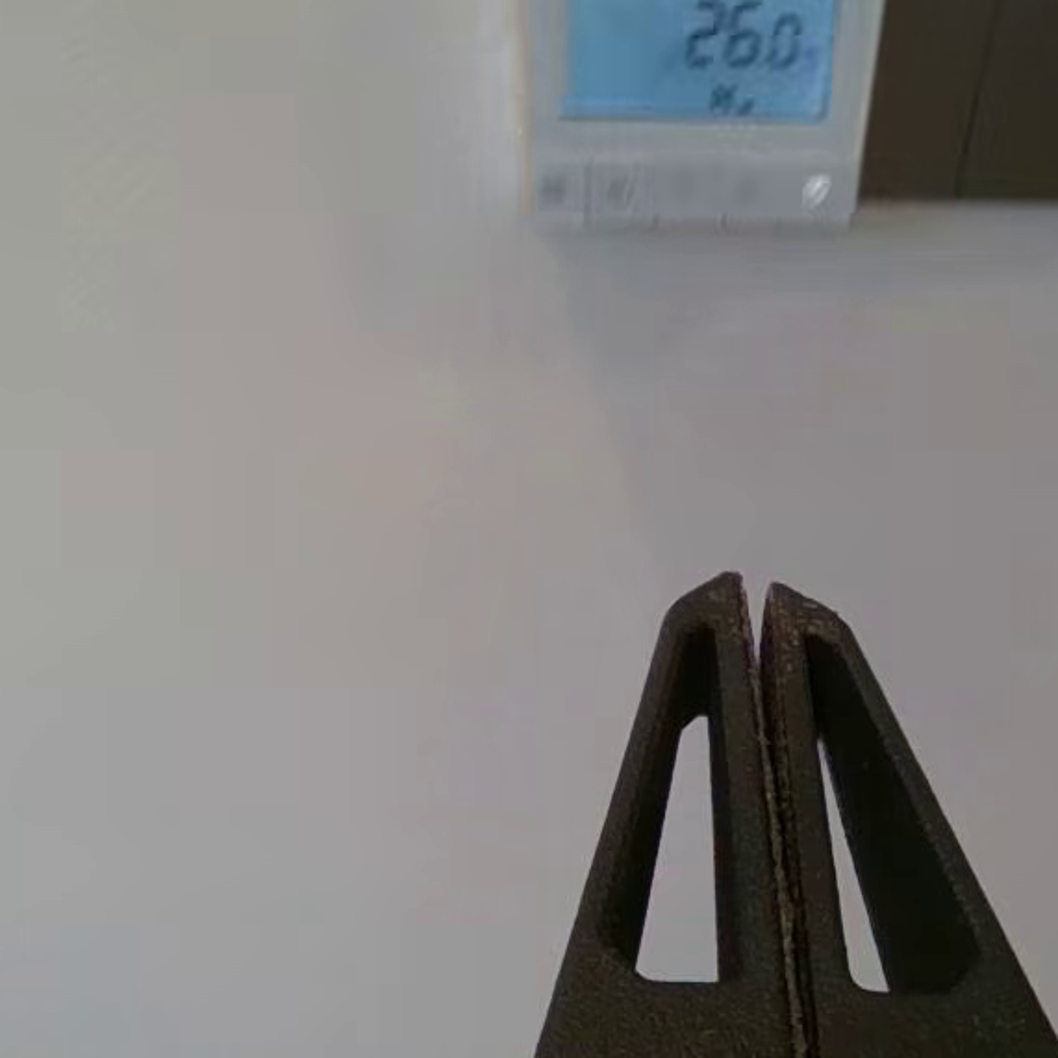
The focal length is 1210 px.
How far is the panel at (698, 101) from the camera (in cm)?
28.3
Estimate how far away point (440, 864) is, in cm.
43.7
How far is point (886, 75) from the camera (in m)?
0.282
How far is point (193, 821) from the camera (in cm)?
40.5
